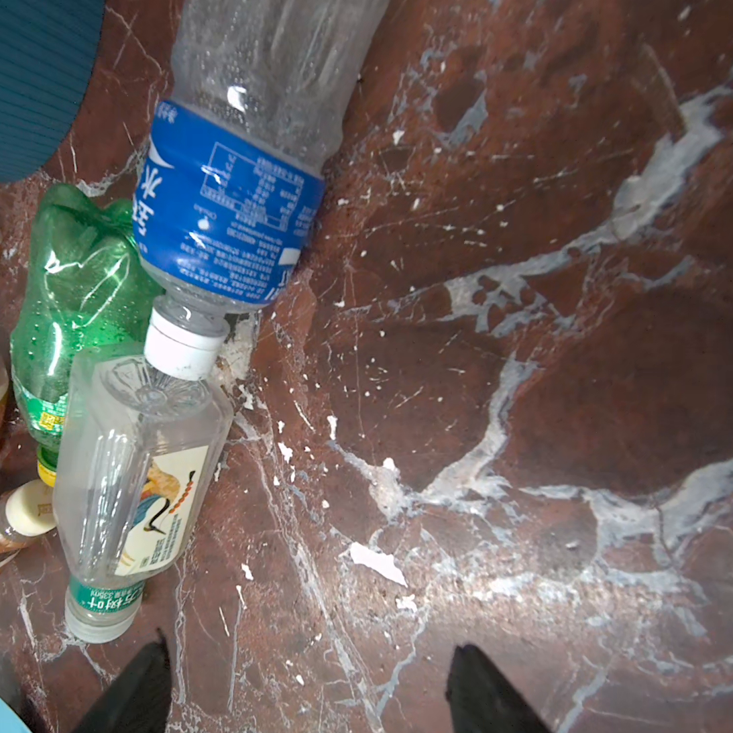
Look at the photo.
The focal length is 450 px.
1. Which side of the green bottle @ (90, 289) is the blue-labelled bottle @ (247, 129) on, left or right?
right
2. After giving the photo a quarter turn to the left, is the gripper above or below the green bottle @ (90, 289)?
above
